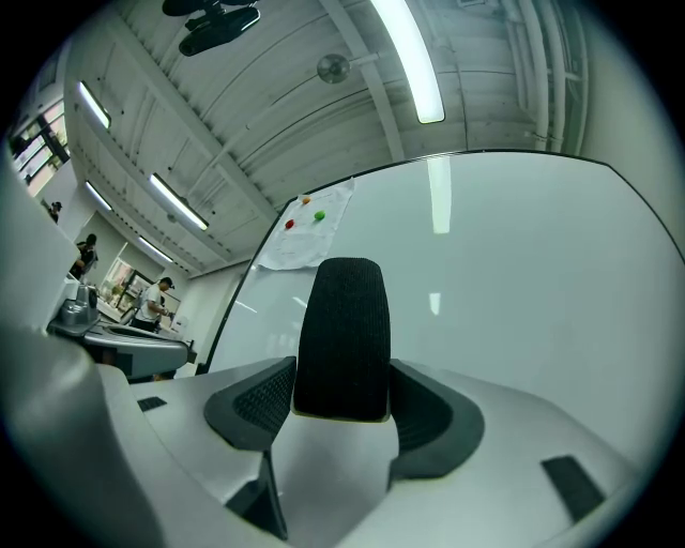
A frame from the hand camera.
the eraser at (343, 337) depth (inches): 3.8
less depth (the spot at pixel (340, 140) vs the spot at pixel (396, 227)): spot at pixel (396, 227)
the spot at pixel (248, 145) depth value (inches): 51.9
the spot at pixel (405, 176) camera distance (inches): 13.0
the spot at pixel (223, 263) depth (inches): 135.7
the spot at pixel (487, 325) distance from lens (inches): 4.9
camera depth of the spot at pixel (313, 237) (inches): 13.1
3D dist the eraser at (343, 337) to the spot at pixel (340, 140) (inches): 69.5
